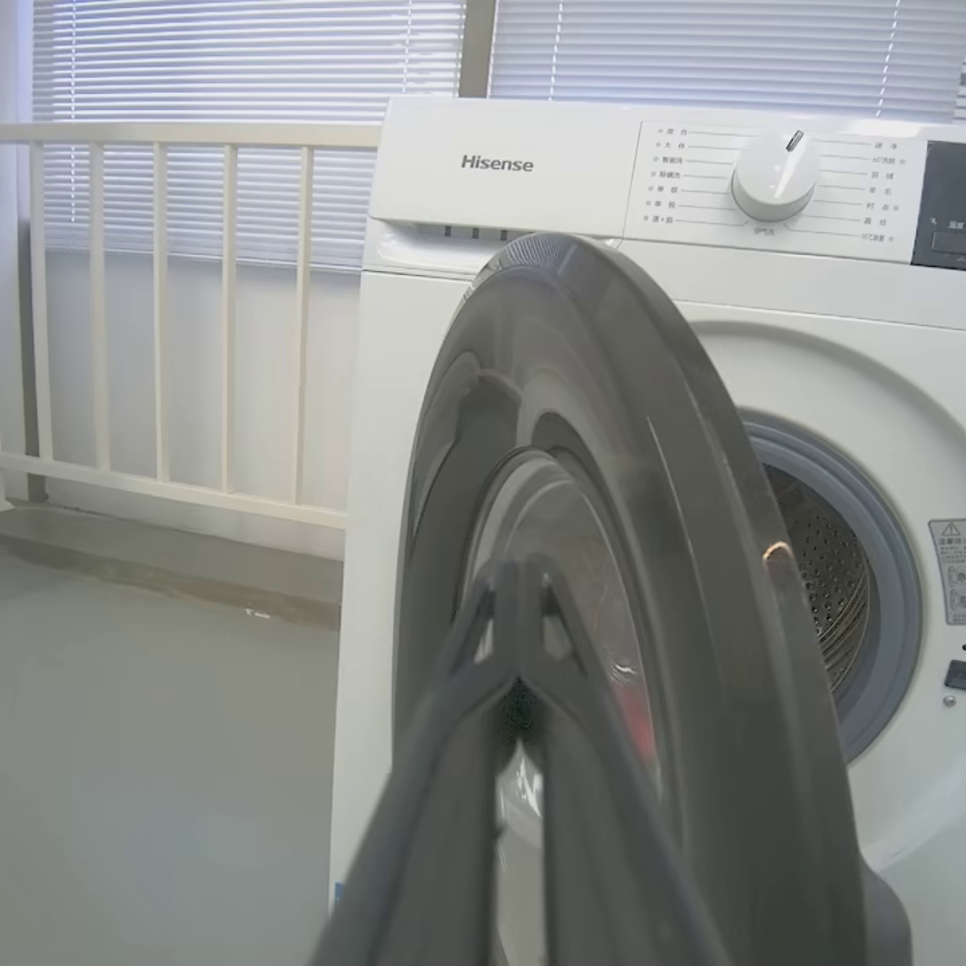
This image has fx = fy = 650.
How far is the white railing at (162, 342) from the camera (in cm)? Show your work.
Real size ≈ 83.1 cm
Opposite edges: (160, 498), (167, 124)
Apparent size = √((167 − 160)² + (498 − 124)²) = 374 px
Depth = focal length × real size / apparent size = 650 × 83.1 / 374 = 144.4 cm
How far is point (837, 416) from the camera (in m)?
0.459
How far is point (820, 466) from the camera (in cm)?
46.8
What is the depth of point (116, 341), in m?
1.512
